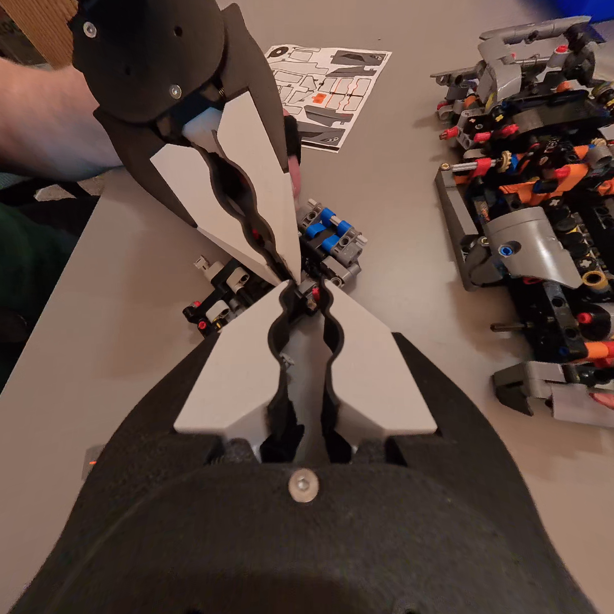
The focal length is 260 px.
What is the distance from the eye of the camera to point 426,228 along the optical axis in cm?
19.0

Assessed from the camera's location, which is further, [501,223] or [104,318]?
[104,318]

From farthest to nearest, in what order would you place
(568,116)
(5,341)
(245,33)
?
(5,341)
(568,116)
(245,33)

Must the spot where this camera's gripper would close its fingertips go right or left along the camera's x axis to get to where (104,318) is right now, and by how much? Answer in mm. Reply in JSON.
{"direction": "left", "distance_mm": 156}

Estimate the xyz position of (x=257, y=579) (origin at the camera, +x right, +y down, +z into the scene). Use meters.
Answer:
(-0.007, 0.041, 0.039)

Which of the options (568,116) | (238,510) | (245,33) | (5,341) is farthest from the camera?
(5,341)

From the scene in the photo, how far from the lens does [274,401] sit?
0.07 metres

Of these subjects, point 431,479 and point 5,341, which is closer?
point 431,479

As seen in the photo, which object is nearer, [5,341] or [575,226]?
[575,226]

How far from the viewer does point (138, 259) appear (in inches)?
8.50

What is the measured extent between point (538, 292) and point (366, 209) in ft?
0.40

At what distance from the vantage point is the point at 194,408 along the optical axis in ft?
0.22

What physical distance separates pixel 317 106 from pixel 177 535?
32.9 cm

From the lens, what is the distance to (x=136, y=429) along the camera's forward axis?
6.3 cm

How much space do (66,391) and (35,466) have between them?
0.145ft

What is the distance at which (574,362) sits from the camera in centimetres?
12.8

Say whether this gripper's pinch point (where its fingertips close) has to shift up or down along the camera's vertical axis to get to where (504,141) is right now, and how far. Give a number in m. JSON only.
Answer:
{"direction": "up", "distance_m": 0.094}

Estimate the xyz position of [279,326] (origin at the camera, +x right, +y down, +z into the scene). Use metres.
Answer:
(-0.011, 0.008, 0.100)

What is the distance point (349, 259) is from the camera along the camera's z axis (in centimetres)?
16.5

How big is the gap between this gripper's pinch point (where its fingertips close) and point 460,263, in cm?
10.5

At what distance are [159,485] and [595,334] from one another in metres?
0.20

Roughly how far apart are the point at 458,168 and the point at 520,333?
0.12m

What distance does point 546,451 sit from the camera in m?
0.13

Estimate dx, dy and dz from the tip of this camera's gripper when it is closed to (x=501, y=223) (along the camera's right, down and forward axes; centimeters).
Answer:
(10.2, -2.9, -1.7)

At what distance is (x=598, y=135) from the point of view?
16.6 cm

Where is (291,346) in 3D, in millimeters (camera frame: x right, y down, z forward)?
(-10, 26, 169)

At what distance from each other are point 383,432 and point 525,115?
216 mm
